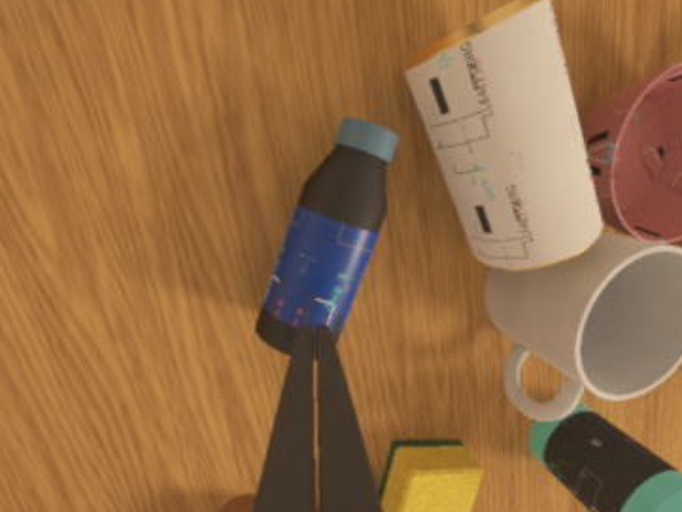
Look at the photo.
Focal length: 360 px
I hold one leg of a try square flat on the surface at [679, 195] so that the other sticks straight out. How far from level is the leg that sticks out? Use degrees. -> About 20 deg.
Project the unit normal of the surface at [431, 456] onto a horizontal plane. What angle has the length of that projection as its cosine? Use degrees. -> About 1 deg.
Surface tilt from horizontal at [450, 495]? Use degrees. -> About 0 deg.
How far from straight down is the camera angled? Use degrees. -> About 22 deg.
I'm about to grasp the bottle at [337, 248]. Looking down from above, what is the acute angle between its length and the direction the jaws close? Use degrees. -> About 69 deg.
